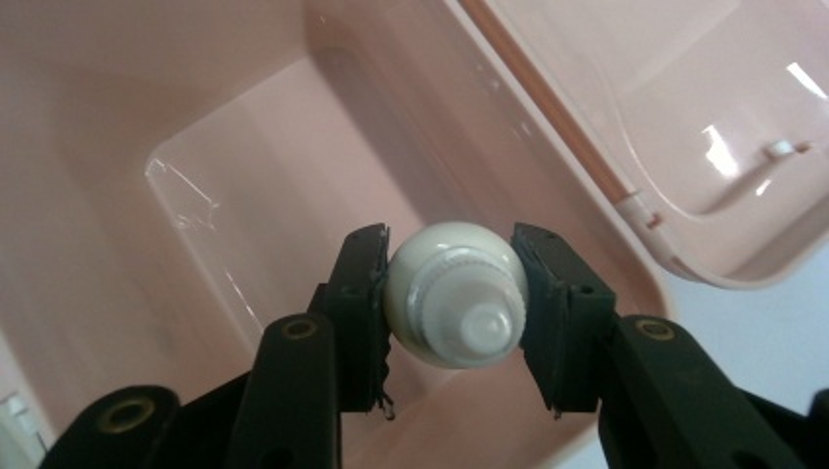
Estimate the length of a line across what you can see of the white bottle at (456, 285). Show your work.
Actual size ≈ 3.0 cm
Endpoints: (456, 221), (456, 368)
Apparent size = 368 - 221 = 147 px
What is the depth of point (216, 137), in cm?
24.7
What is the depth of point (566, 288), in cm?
7.6
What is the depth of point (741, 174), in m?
0.153
